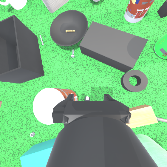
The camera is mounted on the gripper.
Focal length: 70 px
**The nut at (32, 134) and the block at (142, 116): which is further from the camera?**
nut

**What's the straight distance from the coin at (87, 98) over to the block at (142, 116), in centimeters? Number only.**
15.7

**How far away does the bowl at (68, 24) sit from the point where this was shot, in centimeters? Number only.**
27.6

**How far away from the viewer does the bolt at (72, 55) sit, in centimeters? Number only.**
25.0

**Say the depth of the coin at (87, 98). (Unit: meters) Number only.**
0.234

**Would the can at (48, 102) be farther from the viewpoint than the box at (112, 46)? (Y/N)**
N.

